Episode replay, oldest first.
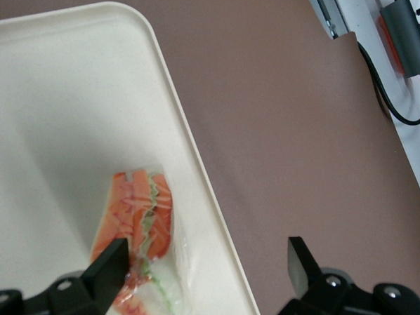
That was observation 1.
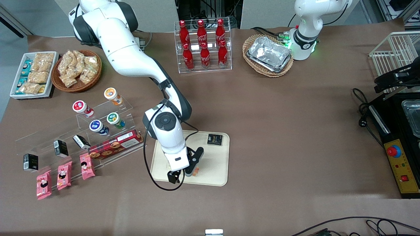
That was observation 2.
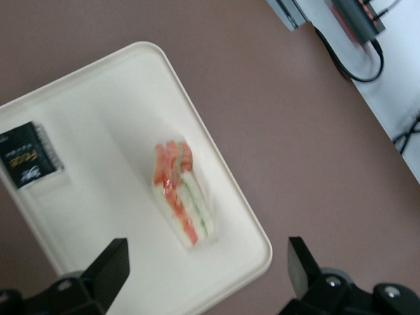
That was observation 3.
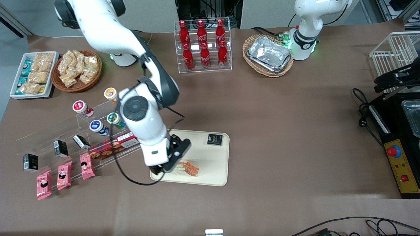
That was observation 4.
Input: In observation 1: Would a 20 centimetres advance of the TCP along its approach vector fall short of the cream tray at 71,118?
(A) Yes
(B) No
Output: B
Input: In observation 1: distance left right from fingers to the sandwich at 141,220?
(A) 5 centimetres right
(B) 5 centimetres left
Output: B
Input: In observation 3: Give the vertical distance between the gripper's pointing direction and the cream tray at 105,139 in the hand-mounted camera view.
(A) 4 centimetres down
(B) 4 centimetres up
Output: B
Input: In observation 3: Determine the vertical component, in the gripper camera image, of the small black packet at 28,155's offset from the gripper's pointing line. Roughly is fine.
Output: 2 centimetres up
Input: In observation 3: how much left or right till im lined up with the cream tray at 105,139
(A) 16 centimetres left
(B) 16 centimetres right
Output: A
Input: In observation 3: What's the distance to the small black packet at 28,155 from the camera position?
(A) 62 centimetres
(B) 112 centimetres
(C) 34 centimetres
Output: C
